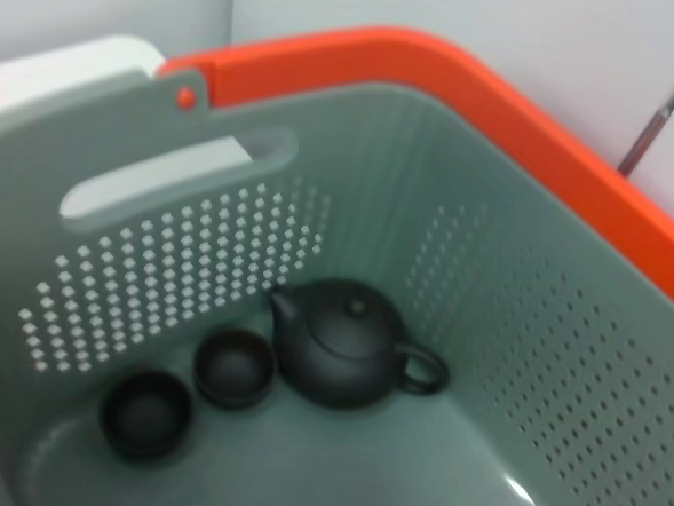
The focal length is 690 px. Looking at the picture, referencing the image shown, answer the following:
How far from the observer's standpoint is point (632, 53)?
29.1 centimetres

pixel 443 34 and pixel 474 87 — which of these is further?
pixel 443 34

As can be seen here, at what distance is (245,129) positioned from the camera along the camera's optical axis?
315 millimetres

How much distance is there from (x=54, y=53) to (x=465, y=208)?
1.262ft

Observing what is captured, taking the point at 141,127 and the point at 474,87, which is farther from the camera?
the point at 474,87

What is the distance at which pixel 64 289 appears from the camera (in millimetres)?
319

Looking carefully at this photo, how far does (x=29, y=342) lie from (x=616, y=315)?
26.7cm

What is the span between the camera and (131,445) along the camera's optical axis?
0.36 meters

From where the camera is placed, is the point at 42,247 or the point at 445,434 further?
the point at 445,434

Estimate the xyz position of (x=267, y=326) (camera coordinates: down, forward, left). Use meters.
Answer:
(0.046, 0.432, 0.044)

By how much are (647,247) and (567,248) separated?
0.124 ft

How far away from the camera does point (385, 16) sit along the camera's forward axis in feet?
1.41

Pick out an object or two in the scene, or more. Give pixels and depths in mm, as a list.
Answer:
- black teapot (341, 342): 386 mm
- bin floor (314, 468): 388 mm

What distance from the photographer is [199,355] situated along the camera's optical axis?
404mm

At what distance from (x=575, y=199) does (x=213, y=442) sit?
0.23 metres

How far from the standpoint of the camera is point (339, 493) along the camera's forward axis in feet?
1.25

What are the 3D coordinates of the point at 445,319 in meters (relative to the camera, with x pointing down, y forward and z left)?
(0.039, 0.404, -0.064)

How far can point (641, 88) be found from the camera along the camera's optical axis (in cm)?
29.1
